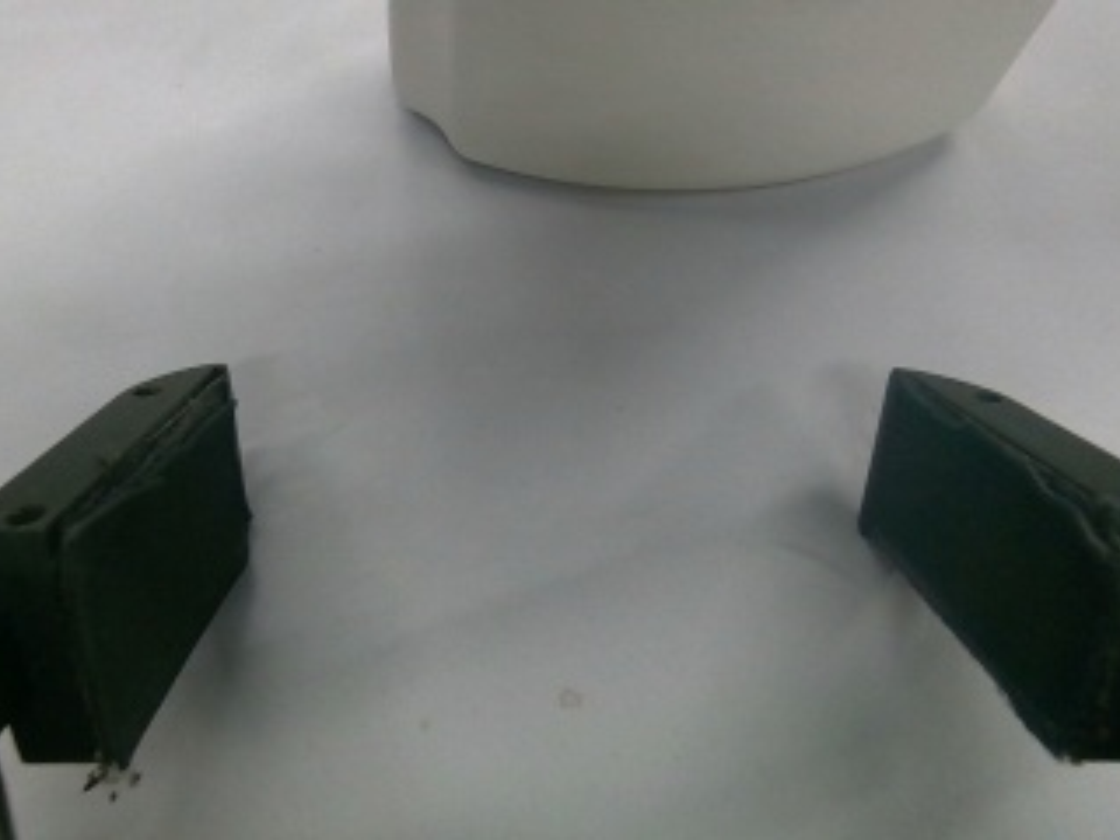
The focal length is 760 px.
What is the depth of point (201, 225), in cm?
12.2
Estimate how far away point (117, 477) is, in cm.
6.9
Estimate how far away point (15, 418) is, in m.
0.108
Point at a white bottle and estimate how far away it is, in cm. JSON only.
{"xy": [652, 96], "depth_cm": 10.8}
